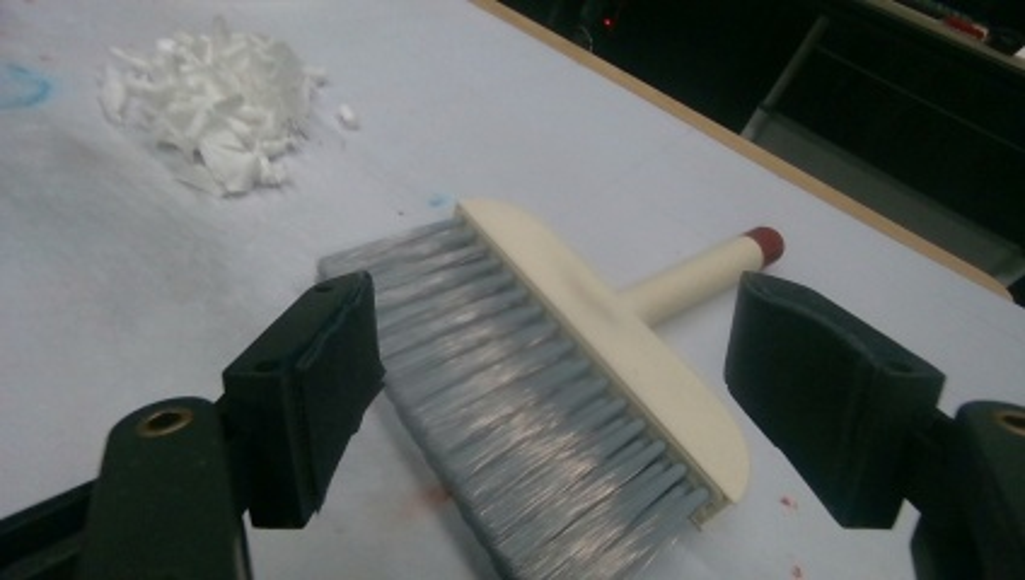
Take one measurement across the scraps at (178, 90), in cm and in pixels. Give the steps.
Real span ≈ 10.7 cm
Opposite edges: (109, 64), (298, 137)
Span in the image = √((298 − 109)² + (137 − 64)²) = 203 px
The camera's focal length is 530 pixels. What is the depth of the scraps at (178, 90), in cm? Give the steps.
Depth = focal length × real span / span in the image = 530 × 10.7 / 203 = 27.9 cm
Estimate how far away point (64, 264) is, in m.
0.182
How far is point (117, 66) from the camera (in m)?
0.273
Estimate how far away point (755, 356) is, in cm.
9.1
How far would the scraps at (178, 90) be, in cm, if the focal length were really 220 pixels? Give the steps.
Depth = focal length × real span / span in the image = 220 × 10.7 / 203 = 11.6 cm
